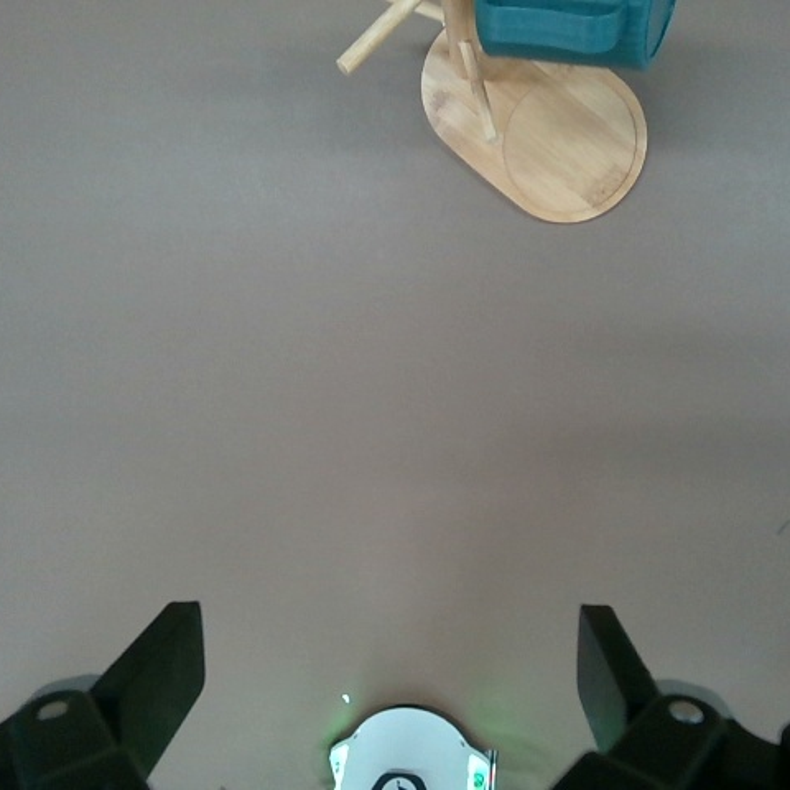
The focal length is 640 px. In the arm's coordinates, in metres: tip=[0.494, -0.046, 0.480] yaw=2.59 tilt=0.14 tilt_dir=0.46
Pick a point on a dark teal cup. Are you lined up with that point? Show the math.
Dark teal cup: at (613, 33)
Spot straight below the gripper: (455, 364)
Error right in the image: about 0.092 m
Error up in the image: about 0.211 m
Image right, in the arm's axes = (cos(yaw), sin(yaw)) = (cos(2.59), sin(2.59)) = (-0.852, 0.524)
Image up, in the arm's axes = (-sin(yaw), cos(yaw)) = (-0.524, -0.852)
Move = error right * image right + error up * image up = 0.092 * (-0.852, 0.524) + 0.211 * (-0.524, -0.852) = (-0.189, -0.132) m
Goal = tip + move = (0.494, -0.046) + (-0.189, -0.132) = (0.305, -0.178) m
Length of the move = sqrt((-0.189)^2 + (-0.132)^2) = 0.231 m
Lined up (within 0.02 m)? 0.231 >= 0.02, so no
